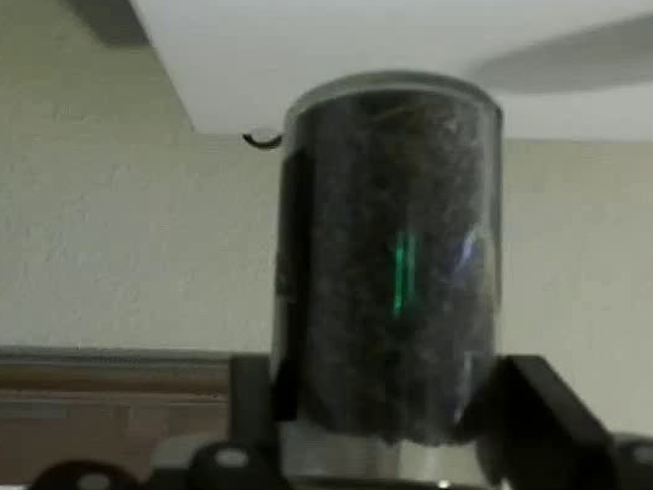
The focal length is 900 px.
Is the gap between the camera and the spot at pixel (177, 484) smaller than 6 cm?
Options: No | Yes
No
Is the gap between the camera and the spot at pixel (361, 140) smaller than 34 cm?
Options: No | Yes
Yes
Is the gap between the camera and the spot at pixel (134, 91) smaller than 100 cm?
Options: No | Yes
Yes
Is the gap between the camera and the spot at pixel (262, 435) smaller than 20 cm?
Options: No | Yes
Yes
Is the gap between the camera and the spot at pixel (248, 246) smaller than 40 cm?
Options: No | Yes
No
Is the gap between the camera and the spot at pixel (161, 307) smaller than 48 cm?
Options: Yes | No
No
